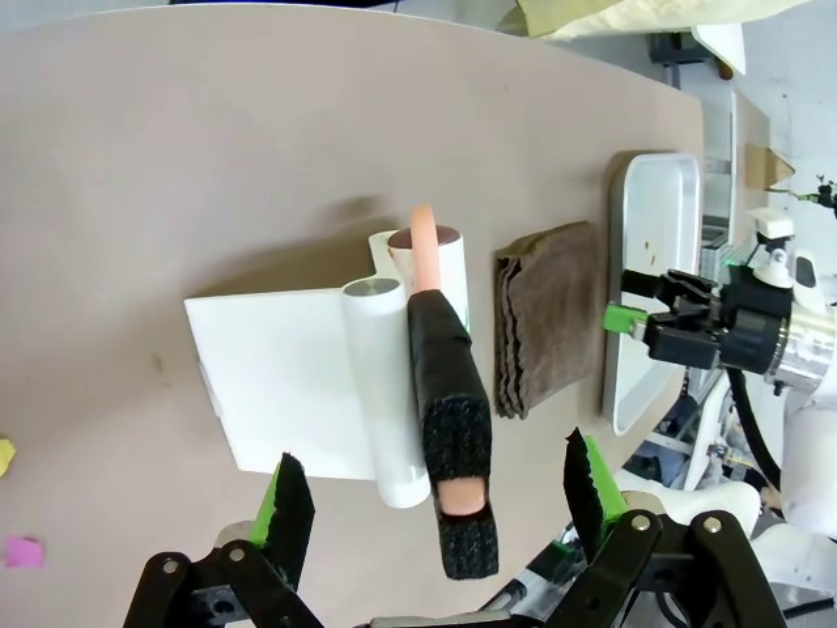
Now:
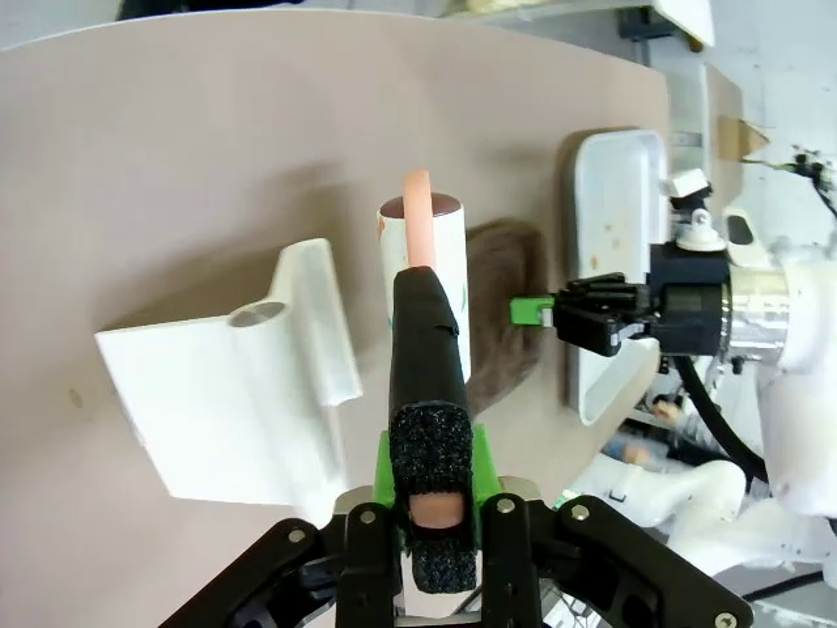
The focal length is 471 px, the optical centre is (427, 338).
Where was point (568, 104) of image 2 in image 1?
[617, 124]
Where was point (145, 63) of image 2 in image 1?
[253, 46]
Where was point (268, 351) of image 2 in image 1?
[382, 323]
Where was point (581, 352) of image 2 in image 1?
[620, 362]
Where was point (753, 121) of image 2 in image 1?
[780, 150]
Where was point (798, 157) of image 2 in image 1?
[822, 188]
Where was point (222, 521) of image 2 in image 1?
hidden
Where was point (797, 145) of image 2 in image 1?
[821, 176]
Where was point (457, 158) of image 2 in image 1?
[520, 168]
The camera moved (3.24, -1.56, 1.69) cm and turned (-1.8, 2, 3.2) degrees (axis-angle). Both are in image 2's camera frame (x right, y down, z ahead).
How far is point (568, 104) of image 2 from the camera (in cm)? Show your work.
In image 1: (617, 124)
Lens distortion: too large to triangulate
Estimated depth ≈ 44.8 cm
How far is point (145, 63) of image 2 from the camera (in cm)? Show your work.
In image 1: (253, 46)
Lens distortion: too large to triangulate
Estimated depth ≈ 17.1 cm
